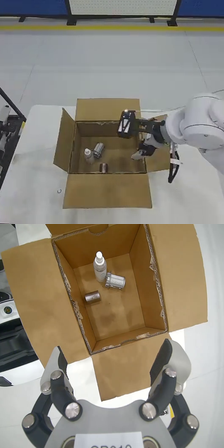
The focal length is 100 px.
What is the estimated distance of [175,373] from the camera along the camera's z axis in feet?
0.230

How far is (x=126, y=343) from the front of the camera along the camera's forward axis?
0.936 feet

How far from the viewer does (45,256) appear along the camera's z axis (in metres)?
0.225

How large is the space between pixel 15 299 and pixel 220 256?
1.772 meters

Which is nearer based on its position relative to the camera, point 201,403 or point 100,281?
point 100,281

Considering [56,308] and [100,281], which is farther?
[100,281]

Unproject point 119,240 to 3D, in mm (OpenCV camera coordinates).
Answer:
(23, -282, 288)

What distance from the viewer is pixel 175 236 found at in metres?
0.227

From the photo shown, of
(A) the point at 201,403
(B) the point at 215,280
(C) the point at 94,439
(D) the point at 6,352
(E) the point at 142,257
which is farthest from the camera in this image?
(A) the point at 201,403

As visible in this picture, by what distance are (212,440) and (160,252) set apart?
296.2cm

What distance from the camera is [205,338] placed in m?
1.123

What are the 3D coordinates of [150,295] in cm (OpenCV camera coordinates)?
(11.8, -12.3, 30.7)

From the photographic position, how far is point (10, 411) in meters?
1.194

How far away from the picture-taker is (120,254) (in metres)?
0.361

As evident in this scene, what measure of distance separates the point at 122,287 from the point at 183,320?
22.6cm

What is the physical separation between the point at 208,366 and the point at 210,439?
151.8 centimetres

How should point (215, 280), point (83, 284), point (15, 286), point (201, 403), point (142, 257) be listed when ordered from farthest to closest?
point (201, 403), point (215, 280), point (83, 284), point (142, 257), point (15, 286)

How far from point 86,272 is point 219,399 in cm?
225.6

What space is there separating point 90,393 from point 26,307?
1.401 feet

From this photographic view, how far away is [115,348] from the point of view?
0.277 m

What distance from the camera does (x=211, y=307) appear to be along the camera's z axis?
105.3 centimetres

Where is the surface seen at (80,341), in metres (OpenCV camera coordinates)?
(-0.082, 0.016, 0.266)

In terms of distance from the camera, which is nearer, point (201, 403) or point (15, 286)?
point (15, 286)
